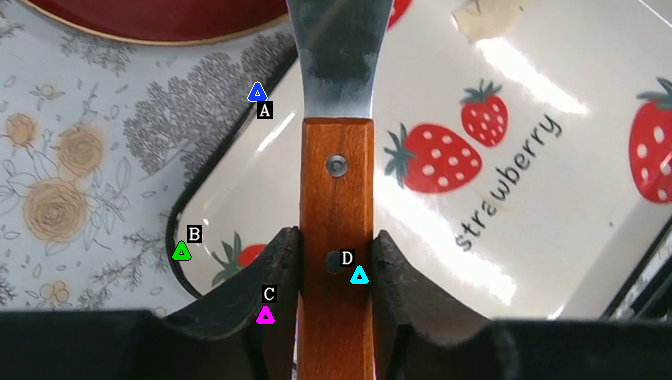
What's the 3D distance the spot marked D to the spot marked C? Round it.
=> 6 cm
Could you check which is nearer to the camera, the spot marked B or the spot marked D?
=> the spot marked D
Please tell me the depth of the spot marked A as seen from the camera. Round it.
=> 29 cm
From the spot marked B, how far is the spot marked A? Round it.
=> 11 cm
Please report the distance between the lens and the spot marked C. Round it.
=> 8 cm
